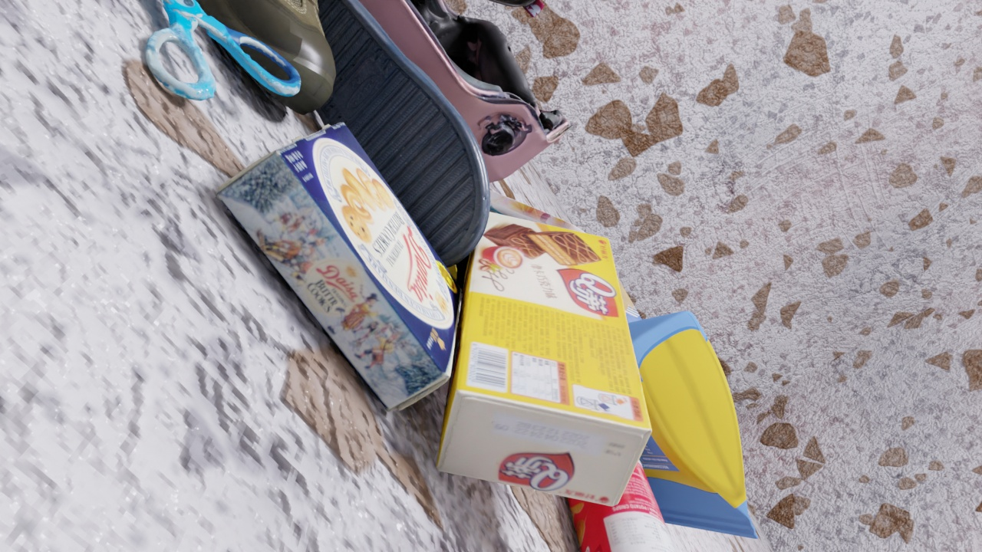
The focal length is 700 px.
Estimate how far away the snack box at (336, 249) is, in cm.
41.6
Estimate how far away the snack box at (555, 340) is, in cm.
47.7
